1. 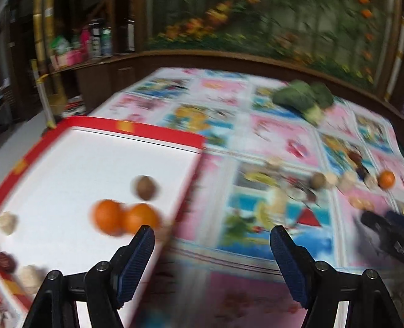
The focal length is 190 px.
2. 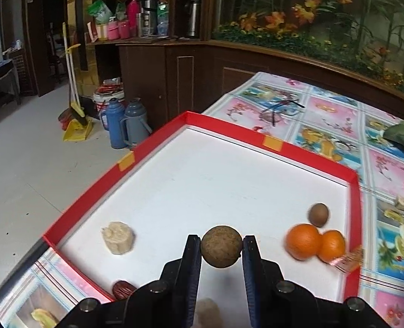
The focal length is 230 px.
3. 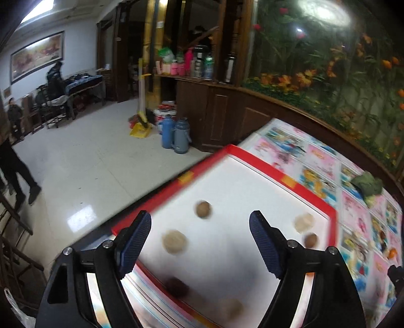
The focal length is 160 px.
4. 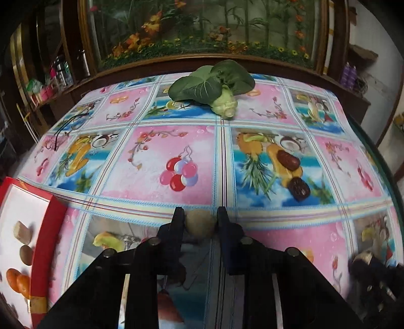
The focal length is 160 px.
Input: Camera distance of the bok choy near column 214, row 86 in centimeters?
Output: Around 20.4 centimeters.
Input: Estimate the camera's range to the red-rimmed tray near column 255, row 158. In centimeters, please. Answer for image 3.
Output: Around 28.4 centimeters.
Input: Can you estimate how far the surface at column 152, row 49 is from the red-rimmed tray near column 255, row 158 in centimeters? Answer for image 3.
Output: Around 202.6 centimeters.
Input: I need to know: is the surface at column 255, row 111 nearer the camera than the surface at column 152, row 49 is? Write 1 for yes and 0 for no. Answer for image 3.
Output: 1
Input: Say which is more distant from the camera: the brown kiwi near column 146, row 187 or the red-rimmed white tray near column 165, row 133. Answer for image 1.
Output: The red-rimmed white tray.
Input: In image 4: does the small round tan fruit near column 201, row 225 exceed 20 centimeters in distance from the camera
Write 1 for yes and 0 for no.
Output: 0
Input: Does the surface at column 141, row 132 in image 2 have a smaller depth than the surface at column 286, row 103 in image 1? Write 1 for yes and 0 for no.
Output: 0
